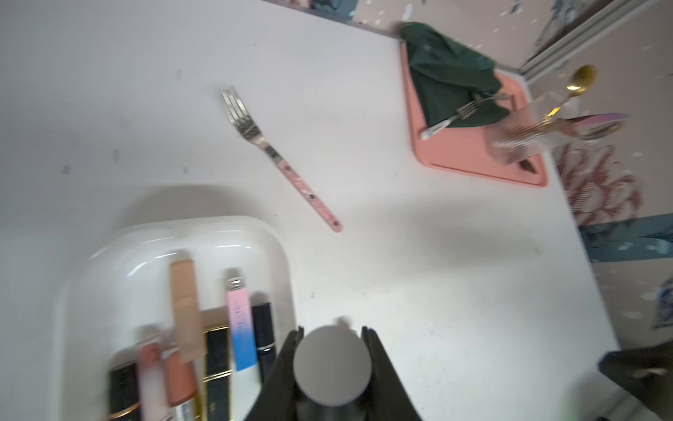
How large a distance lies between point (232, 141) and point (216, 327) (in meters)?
0.197

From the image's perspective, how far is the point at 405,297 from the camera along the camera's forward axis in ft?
1.100

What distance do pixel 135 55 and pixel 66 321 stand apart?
0.892 feet

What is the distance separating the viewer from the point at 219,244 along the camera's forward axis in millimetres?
256

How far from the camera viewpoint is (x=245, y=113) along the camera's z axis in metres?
0.303

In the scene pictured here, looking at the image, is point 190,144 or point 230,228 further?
point 190,144

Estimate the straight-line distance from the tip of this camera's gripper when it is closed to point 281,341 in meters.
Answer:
0.194

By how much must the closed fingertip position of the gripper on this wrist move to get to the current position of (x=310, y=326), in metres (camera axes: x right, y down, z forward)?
(-0.026, 0.082, 0.182)

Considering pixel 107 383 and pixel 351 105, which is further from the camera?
pixel 351 105

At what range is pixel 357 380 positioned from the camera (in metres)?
0.067

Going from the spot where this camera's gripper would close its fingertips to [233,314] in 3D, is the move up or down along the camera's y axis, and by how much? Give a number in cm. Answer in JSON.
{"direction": "down", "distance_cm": 5.0}

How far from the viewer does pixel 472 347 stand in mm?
359

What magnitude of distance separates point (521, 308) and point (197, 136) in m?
0.575

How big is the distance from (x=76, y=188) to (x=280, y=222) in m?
0.196

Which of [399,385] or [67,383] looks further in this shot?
[67,383]

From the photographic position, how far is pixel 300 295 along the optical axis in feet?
0.923

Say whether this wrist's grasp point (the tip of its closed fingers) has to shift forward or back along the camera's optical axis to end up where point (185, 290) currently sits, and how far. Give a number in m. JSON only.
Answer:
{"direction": "forward", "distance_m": 0.123}

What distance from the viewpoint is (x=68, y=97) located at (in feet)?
0.793

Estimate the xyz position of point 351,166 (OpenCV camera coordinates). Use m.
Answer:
(0.029, -0.055, 0.356)

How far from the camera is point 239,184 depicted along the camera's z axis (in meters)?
0.286

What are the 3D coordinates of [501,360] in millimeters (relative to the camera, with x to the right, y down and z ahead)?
(270, 231, 375)

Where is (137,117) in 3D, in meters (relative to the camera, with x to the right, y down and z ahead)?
(-0.216, -0.092, 0.262)

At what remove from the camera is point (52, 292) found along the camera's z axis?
0.667 ft

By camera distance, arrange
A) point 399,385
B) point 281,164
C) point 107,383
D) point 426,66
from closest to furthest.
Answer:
point 399,385 < point 107,383 < point 281,164 < point 426,66

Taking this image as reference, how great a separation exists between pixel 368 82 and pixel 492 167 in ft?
1.008

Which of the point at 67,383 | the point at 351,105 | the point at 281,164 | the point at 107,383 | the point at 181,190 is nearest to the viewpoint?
the point at 67,383

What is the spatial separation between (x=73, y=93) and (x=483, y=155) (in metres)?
0.627
